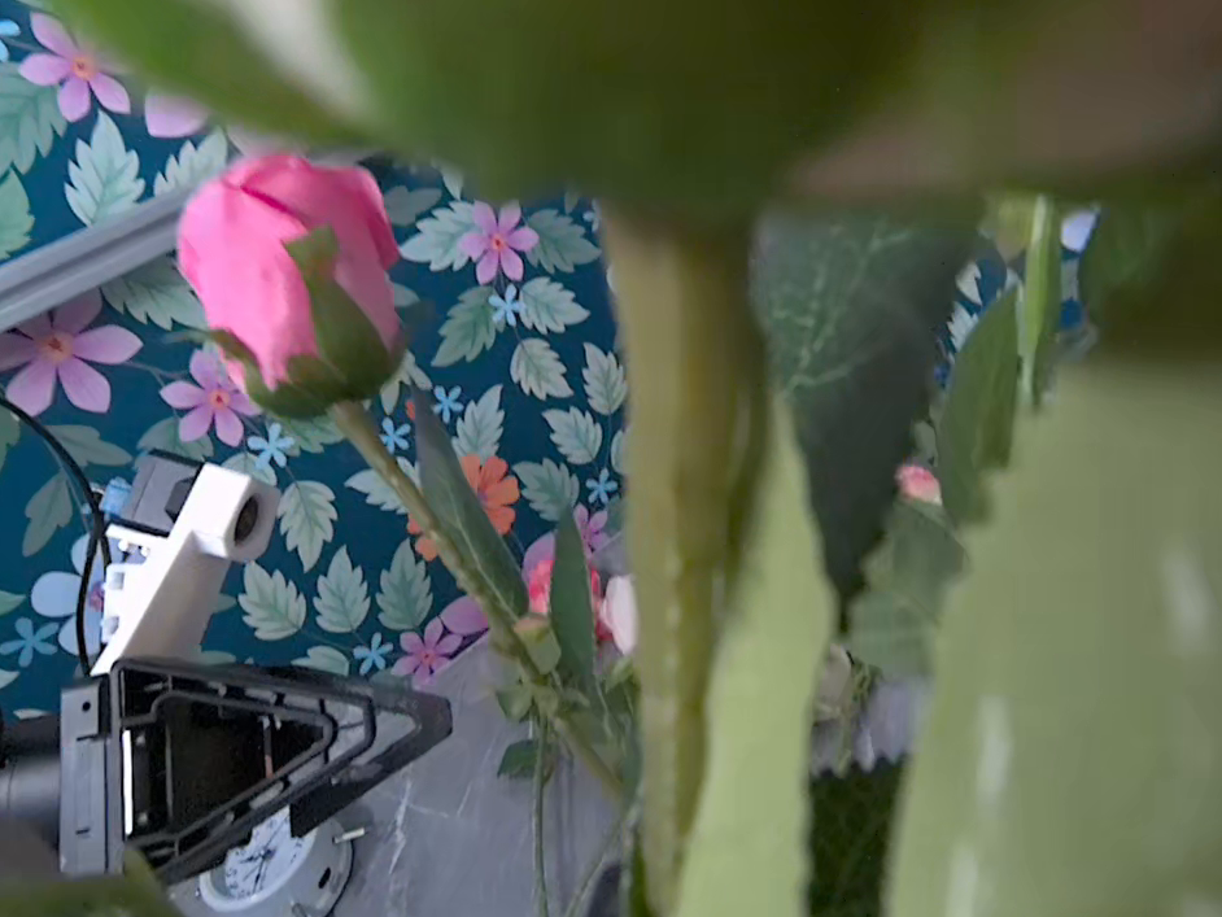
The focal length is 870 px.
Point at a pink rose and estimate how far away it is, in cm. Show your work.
Position in the image: (278, 200)
Opposite edges: (204, 312), (396, 246)
Apparent span = sqrt((396 - 204)**2 + (312 - 246)**2) = 203 px
Actual span ~ 4.7 cm
Distance from the camera = focal length * actual span / apparent span = 870 * 4.7 / 203 = 20.1 cm
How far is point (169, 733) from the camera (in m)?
0.274
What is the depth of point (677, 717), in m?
0.070
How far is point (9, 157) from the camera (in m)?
0.542
